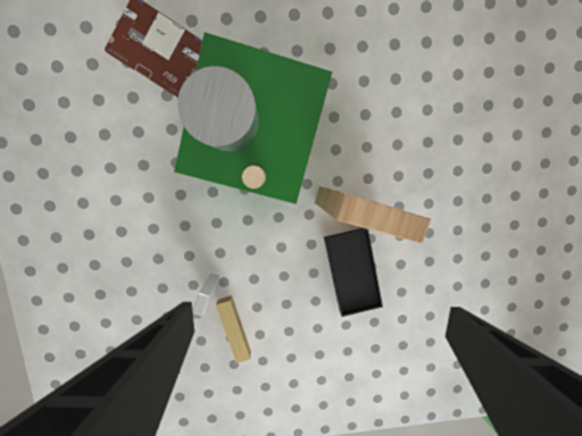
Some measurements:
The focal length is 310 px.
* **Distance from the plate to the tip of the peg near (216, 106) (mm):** 47 millimeters
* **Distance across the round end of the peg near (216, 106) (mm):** 43 millimeters
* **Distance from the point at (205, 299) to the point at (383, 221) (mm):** 156 millimeters
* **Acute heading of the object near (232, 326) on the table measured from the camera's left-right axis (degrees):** 74°
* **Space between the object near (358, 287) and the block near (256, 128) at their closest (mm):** 51 millimeters
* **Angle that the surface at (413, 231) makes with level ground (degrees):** 0°
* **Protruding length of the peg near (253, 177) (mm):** 30 millimeters
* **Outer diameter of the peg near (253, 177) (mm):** 14 millimeters
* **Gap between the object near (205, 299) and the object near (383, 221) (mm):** 118 millimeters
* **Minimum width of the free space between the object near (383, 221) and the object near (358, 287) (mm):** 9 millimeters
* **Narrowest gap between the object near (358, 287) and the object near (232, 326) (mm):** 99 millimeters
